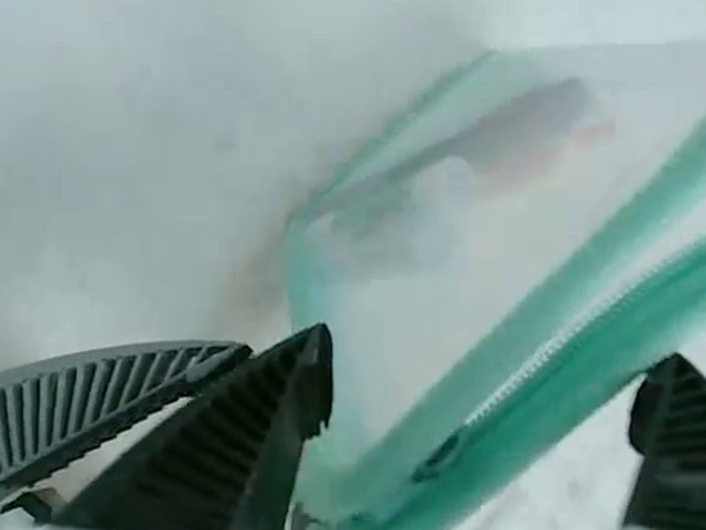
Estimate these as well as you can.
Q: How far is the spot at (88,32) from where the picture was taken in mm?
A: 330 mm.
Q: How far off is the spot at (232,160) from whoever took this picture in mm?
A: 319 mm.
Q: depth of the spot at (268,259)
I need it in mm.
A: 315 mm.
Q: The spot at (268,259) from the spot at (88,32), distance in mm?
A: 140 mm.
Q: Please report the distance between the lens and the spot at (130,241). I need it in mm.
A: 322 mm.
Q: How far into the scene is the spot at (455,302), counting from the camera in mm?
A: 303 mm.
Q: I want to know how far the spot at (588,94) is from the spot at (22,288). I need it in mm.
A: 273 mm.
